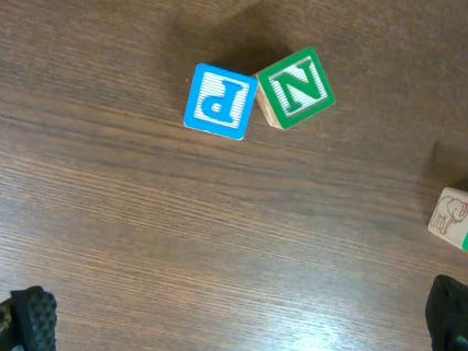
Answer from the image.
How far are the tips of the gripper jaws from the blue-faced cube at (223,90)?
around 10.5 cm
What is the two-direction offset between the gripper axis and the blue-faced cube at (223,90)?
left 0.3 cm, up 3.6 cm
